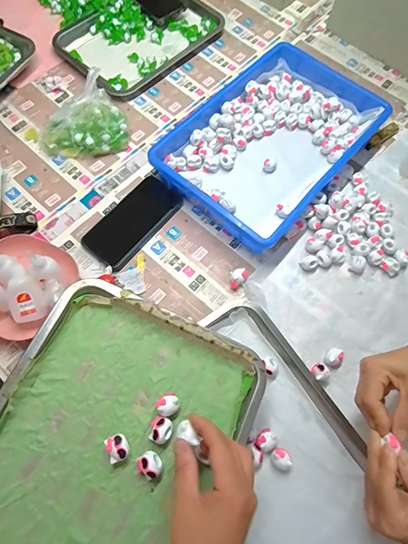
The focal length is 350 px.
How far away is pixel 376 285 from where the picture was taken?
0.54 meters

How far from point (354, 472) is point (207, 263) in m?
0.34

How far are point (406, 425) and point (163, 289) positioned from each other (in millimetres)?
341

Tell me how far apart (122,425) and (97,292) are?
15.5cm

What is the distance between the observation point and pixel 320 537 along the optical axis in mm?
413

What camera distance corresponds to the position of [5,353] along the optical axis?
0.48 metres

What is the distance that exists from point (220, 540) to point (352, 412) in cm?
26.2

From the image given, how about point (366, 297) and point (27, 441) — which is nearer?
point (27, 441)

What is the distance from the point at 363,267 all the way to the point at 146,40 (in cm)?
61.3

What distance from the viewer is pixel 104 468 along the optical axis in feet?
1.22

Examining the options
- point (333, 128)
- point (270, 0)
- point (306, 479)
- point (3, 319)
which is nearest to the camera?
point (306, 479)

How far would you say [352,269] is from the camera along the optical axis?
1.775ft

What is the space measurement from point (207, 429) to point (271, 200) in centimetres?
39.1

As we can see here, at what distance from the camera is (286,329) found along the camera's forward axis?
1.655 ft

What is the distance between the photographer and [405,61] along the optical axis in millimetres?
692

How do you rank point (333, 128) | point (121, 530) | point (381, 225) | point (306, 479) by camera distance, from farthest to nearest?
point (333, 128) → point (381, 225) → point (306, 479) → point (121, 530)

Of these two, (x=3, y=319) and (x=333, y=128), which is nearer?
(x=3, y=319)

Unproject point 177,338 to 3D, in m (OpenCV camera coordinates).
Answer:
(-0.032, 0.081, 0.426)

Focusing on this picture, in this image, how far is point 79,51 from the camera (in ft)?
2.26

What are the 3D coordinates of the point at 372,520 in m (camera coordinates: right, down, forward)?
(0.171, 0.252, 0.356)

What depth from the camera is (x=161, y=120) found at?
2.088 feet

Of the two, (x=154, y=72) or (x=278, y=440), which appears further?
(x=154, y=72)

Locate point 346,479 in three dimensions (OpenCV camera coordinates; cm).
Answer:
(17.7, 25.6, 43.3)
